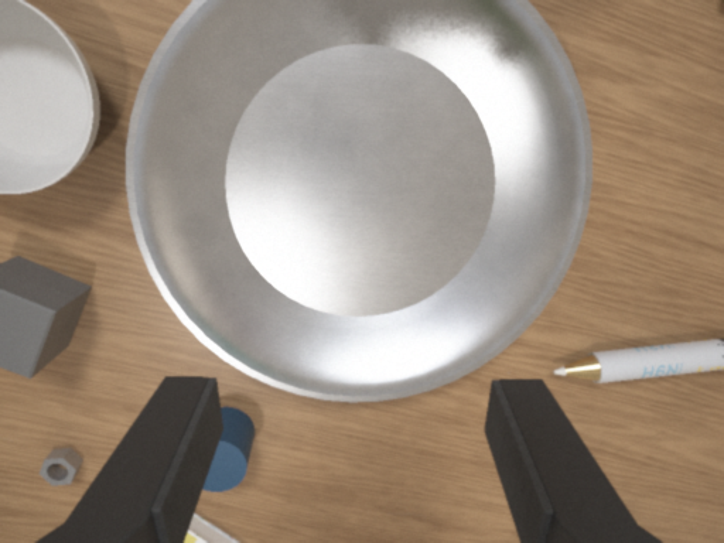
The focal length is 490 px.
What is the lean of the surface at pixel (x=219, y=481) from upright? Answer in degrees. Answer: 90°
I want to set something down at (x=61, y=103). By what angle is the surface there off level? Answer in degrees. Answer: 0°
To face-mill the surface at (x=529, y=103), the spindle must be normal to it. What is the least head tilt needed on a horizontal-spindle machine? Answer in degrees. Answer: 61°
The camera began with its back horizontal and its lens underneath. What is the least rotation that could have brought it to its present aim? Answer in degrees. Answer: 17°
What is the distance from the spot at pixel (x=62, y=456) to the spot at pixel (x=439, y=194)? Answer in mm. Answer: 276 mm
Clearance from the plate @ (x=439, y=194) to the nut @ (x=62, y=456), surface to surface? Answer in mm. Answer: 126 mm
